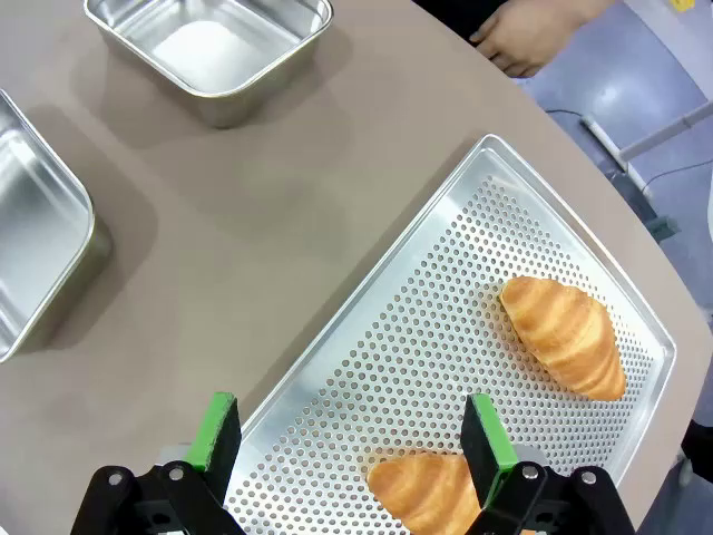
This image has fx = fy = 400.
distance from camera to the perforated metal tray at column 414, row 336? 275 millimetres
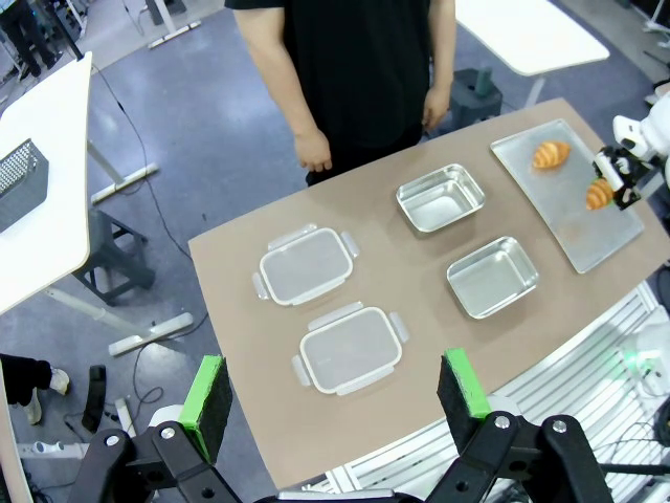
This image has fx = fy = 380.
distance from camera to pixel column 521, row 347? 721 millimetres
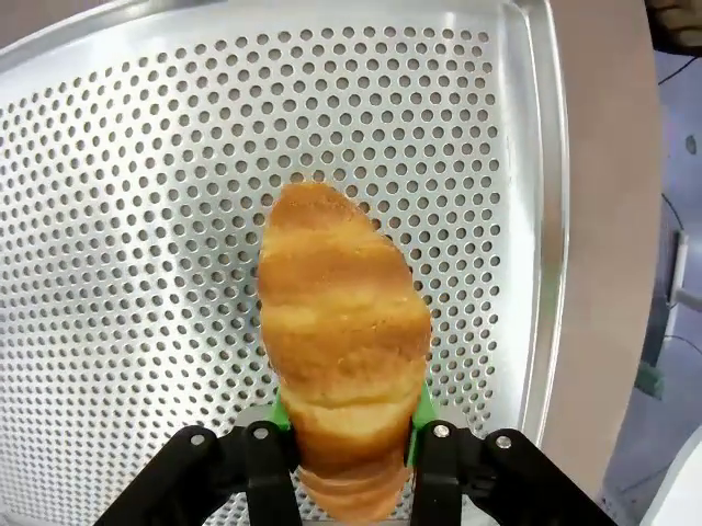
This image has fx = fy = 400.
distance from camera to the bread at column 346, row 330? 103 millimetres
